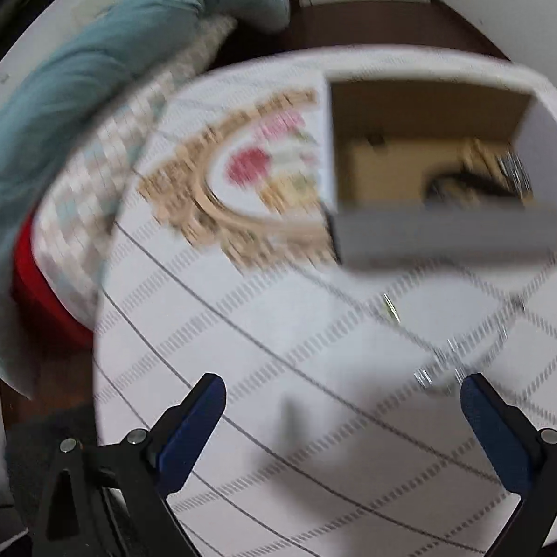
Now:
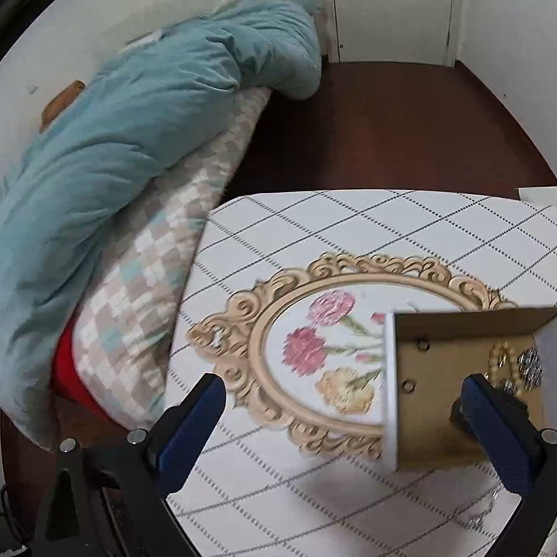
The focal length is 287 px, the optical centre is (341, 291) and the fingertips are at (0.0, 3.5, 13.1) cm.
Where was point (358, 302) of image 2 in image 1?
[305, 117]
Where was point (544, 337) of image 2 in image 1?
[523, 134]
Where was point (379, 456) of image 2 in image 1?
[333, 262]
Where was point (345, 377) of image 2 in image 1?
[289, 180]
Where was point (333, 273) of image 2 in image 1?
[281, 104]
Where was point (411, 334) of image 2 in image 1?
[363, 130]
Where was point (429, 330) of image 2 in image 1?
[382, 123]
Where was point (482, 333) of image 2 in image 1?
[448, 135]
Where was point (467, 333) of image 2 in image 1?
[430, 133]
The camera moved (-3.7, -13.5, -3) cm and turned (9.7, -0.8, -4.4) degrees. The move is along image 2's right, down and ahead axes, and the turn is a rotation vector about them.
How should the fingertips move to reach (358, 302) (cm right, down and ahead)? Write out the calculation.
Match in image 1: (305, 117)
Lens distortion: too large to triangulate
Depth by eye ≈ 29.4 cm
Right of the camera = (x - centre x) · depth / focal length = (358 - 341) · 29.4 / 287 = 1.7 cm
Down from the camera = (y - centre y) · depth / focal length = (302 - 291) · 29.4 / 287 = 1.1 cm
From the fingertips = (right, down, depth) - fingertips = (1.7, 1.1, 29.4) - (0.0, 3.5, 13.1) = (1.7, -2.4, 16.3) cm
If I closed now, would that point be between the fingertips? no
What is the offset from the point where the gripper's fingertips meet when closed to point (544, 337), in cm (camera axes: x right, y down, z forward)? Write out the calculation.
Match in image 1: (523, 134)
Lens distortion: too large to triangulate
Depth by eye ≈ 24.0 cm
Right of the camera ≈ 21.0 cm
Down from the camera ≈ 4.7 cm
From the fingertips = (right, down, depth) - fingertips = (21.0, 4.7, 24.0) - (0.0, 3.5, 13.1) = (21.0, 1.2, 10.9) cm
If I closed now, would that point be between the fingertips? no
